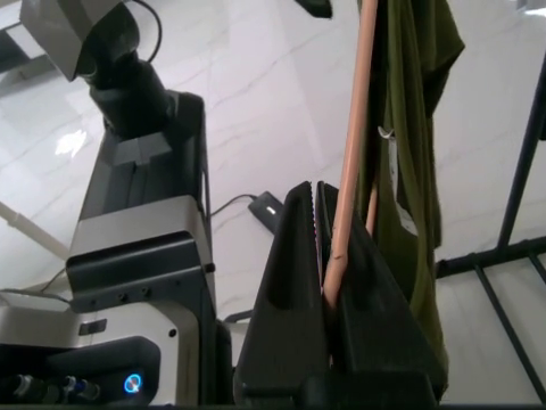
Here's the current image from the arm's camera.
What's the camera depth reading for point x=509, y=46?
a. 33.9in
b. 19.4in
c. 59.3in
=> c
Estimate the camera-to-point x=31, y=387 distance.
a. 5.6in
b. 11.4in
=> b
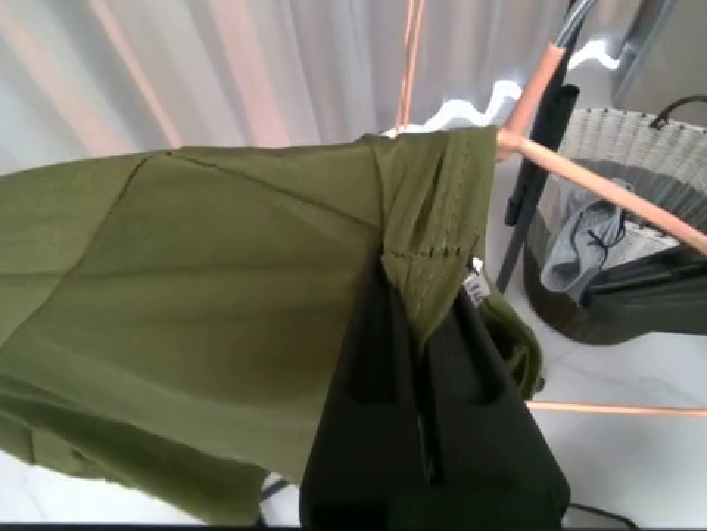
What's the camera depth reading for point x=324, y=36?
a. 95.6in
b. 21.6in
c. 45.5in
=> c
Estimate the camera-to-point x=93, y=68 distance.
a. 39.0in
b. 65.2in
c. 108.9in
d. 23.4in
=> a
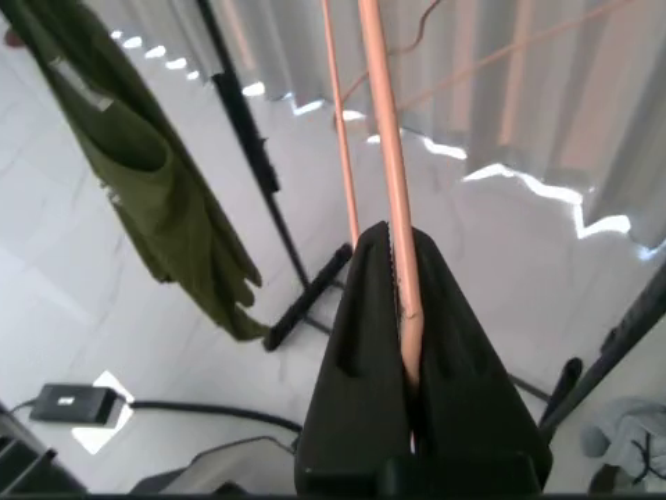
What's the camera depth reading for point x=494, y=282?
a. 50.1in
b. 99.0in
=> a
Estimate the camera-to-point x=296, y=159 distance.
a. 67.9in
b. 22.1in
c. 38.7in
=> a
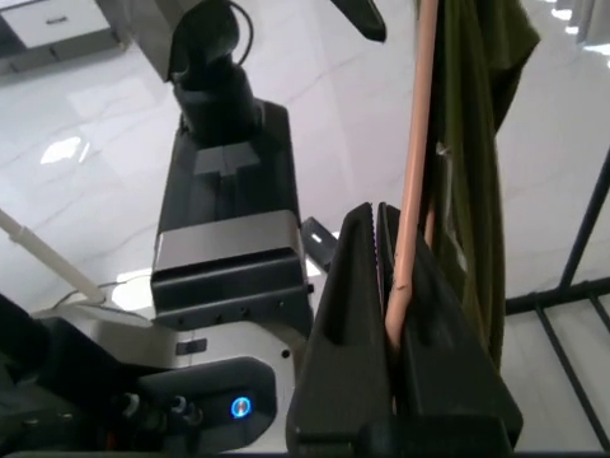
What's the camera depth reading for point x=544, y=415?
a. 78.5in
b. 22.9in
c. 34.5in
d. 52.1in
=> c
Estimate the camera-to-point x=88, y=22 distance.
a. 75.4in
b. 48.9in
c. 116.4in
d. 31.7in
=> c
